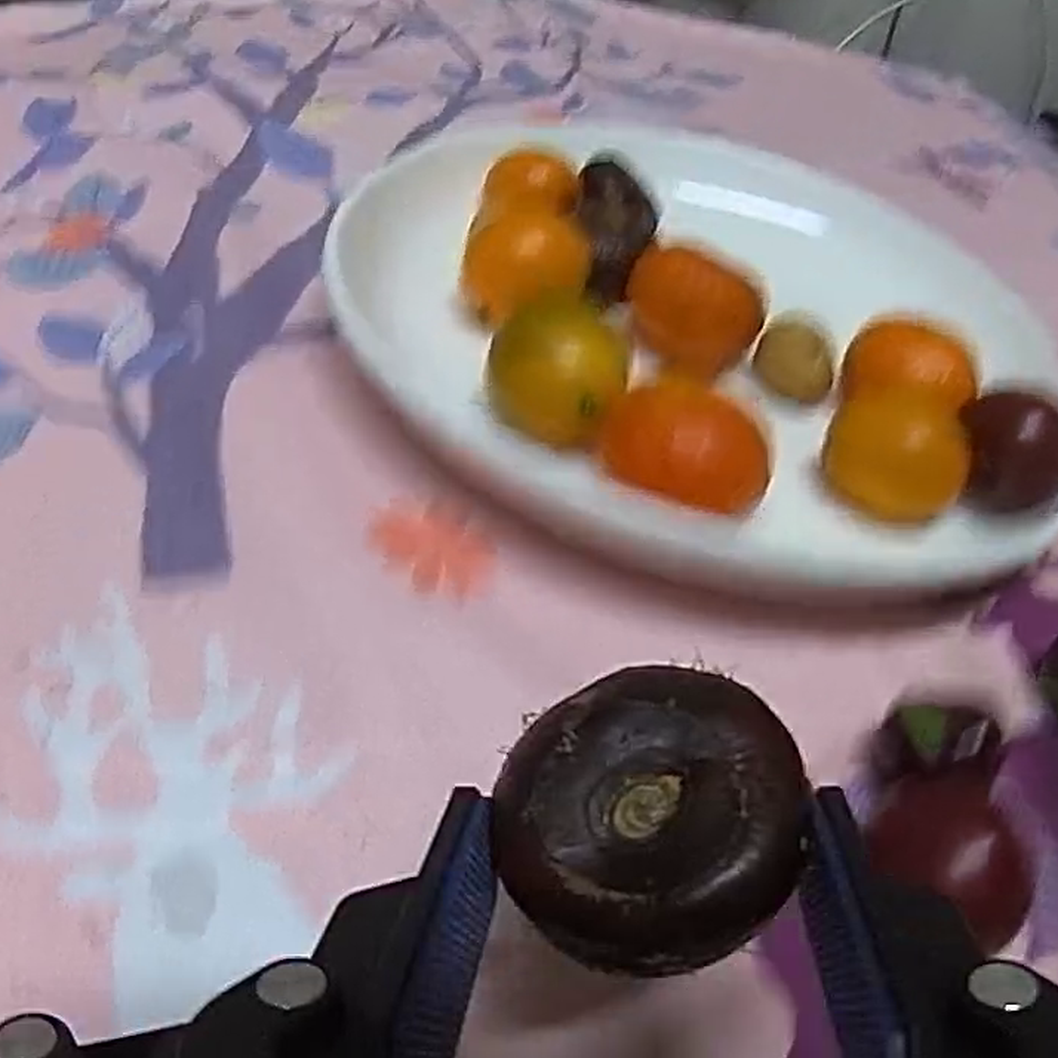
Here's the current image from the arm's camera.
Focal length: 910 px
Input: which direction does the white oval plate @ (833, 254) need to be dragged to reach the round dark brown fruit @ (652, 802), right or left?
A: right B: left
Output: B
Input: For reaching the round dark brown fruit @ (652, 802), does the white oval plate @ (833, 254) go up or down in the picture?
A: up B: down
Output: B
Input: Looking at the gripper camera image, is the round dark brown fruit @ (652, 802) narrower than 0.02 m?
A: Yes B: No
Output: B
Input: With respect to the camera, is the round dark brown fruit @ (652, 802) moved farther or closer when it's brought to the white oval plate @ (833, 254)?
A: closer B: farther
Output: B
